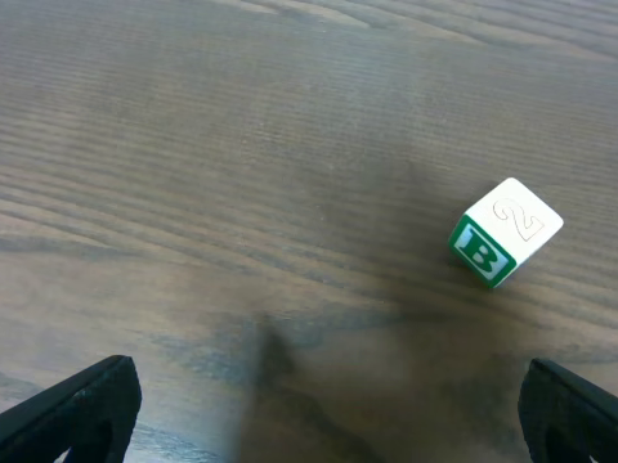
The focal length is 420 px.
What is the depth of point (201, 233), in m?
0.200
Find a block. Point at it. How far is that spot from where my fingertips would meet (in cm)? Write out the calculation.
Where the fingertips would meet: at (322, 380), depth ≈ 9.5 cm
Block: at (507, 225), depth ≈ 17.2 cm
Ahead = object depth − fingertip depth = 17.2 − 9.5 = 7.7 cm
Right of the fingertips ≈ 7.6 cm
Down from the fingertips ≈ -3.6 cm
Distance = √(ahead² + right² + down²) = √(7.7² + 7.6² + (-3.6)²) = 11.4 cm
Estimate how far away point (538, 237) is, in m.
0.169
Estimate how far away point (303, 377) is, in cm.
17.2
